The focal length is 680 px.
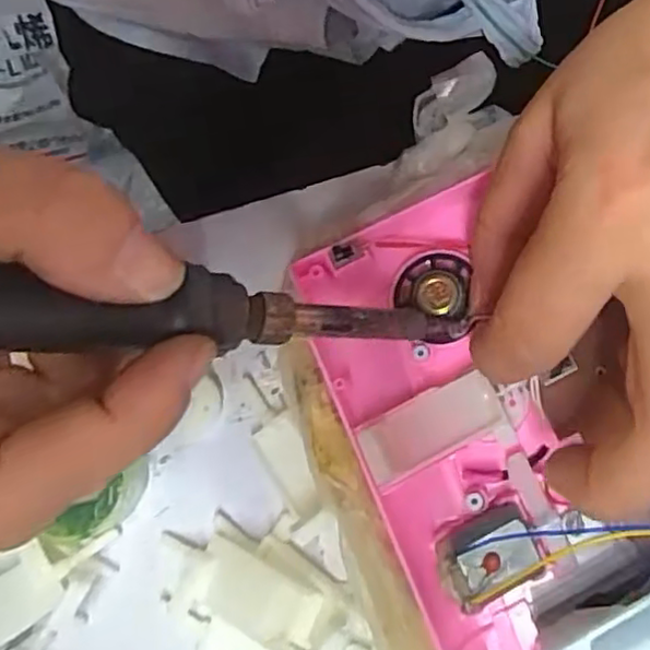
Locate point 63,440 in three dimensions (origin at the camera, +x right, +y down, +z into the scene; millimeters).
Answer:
(-43, 18, 142)

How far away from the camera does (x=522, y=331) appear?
15.8cm

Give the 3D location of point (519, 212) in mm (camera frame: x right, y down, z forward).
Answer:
(56, -32, 184)

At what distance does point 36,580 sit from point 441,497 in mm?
129

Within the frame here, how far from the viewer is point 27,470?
13.9 centimetres

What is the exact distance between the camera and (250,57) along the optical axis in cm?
32.6

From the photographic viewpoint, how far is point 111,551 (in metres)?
0.27

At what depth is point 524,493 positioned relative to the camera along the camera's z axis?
19.7 cm

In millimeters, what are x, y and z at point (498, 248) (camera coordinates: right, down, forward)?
(51, -22, 190)

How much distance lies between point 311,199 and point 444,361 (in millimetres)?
94

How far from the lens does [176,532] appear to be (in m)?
0.26

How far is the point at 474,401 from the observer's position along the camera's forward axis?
0.20 meters

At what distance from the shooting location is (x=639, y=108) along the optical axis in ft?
0.47

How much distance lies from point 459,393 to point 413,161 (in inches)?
3.29

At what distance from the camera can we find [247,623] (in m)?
0.23

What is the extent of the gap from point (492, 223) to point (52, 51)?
2.547 feet
